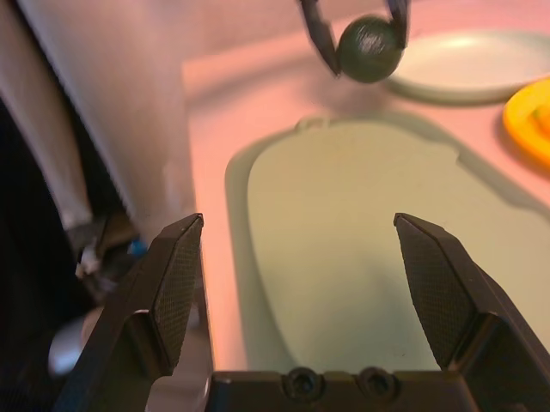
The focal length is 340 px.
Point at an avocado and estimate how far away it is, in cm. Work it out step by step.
Position in the image: (369, 51)
Edge pixels: (358, 19), (379, 80)
Span in the image = √((379 - 358)² + (80 - 19)²) = 65 px
True span ≈ 5.6 cm
Depth = focal length × true span / span in the image = 340 × 5.6 / 65 = 29.3 cm
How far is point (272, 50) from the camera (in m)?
0.609
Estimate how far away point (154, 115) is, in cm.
91.6
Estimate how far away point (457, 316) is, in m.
0.085
